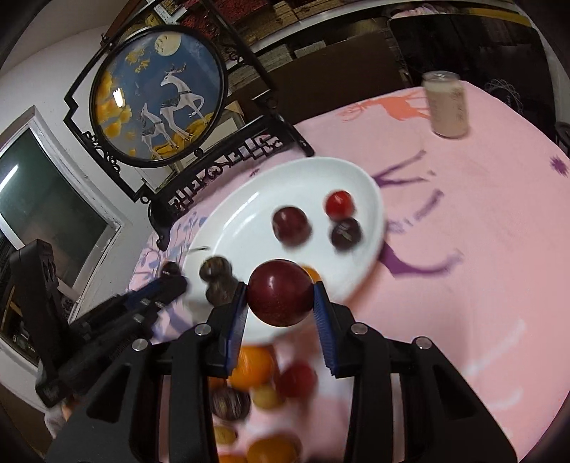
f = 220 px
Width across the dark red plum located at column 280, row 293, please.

The width across the dark red plum located at column 280, row 293 works out to 4 cm.

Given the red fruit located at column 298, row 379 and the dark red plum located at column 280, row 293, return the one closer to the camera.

Depth-wise, of the red fruit located at column 298, row 379 and the dark red plum located at column 280, row 293, the nearer is the dark red plum.

